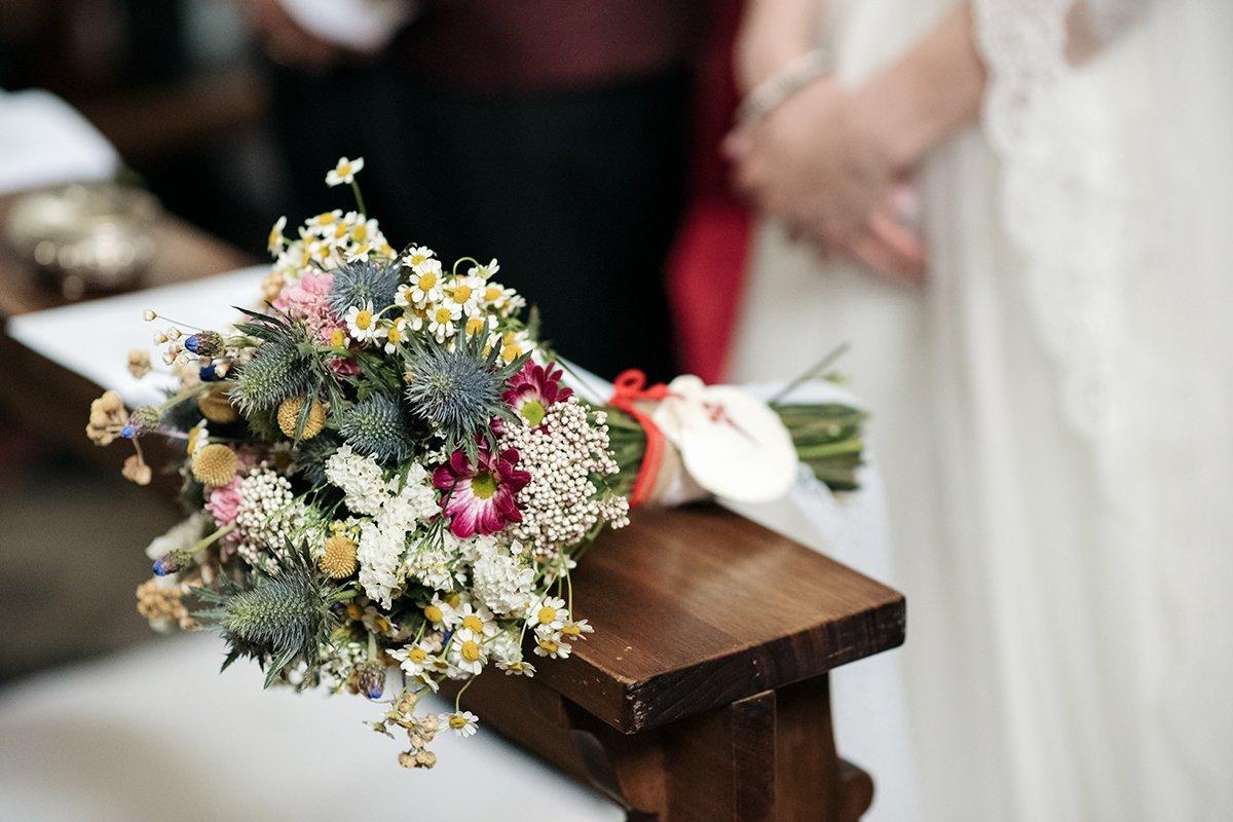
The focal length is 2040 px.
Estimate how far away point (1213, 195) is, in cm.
110.0
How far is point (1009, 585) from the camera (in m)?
1.171
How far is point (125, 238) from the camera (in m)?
1.331
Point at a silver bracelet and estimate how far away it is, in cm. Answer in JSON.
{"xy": [783, 85], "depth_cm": 124.8}
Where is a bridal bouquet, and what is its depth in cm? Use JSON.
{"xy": [413, 472], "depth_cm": 81.0}
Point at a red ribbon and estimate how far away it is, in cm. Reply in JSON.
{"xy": [655, 438], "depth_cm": 92.0}
